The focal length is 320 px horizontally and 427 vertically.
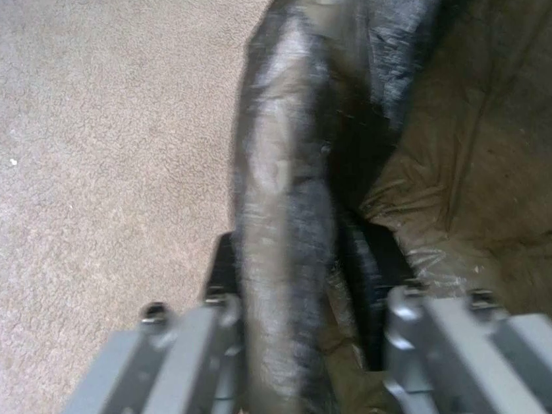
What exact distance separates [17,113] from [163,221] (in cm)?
21.2

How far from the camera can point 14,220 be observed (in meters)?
0.353

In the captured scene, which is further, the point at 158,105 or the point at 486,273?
the point at 158,105

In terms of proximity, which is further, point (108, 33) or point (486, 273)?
point (108, 33)

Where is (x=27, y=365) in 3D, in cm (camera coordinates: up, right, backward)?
(-11.8, -24.6, -31.8)

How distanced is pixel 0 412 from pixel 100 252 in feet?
0.448

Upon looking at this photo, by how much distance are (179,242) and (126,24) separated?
0.800 ft

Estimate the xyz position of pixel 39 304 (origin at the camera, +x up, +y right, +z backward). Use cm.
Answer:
(-7.6, -24.6, -33.3)

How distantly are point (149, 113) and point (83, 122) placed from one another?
78mm

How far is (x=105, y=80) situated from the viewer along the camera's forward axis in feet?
1.328

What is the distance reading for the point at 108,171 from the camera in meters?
0.374

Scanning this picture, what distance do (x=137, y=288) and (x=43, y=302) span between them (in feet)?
0.311

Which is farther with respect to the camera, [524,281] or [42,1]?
[42,1]

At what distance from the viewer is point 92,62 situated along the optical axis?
1.347 ft

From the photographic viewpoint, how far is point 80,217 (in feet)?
1.177

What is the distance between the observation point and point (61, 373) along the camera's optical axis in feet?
1.042

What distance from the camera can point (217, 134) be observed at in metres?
0.390

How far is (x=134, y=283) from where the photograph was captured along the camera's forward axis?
1.129 feet

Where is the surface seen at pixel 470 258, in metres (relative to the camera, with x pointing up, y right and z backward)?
(-0.036, 0.181, -0.300)

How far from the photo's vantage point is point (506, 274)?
281mm

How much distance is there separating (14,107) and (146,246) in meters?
0.220
